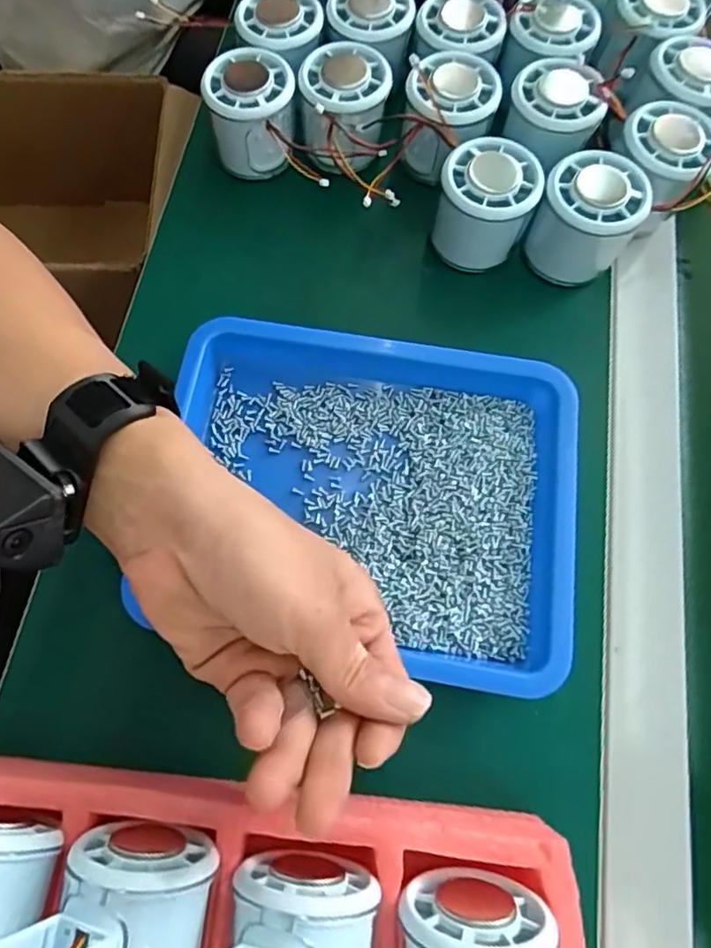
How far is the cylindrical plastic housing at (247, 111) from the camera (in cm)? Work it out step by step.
Endpoints: (247, 47), (247, 181)
Real span ≈ 8.9 cm
Apparent span = 181 − 47 = 134 px
Focal length ≈ 620 px
Depth = focal length × real span / apparent span = 620 × 8.9 / 134 = 41.2 cm
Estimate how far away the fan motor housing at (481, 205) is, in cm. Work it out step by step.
Endpoints: (485, 137), (485, 271)
Real span ≈ 8.3 cm
Apparent span = 271 − 137 = 134 px
Depth = focal length × real span / apparent span = 620 × 8.3 / 134 = 38.4 cm
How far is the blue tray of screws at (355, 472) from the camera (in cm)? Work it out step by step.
Endpoints: (179, 415), (579, 415)
Real span ≈ 21.5 cm
Apparent span = 579 − 179 = 400 px
Depth = focal length × real span / apparent span = 620 × 21.5 / 400 = 33.3 cm
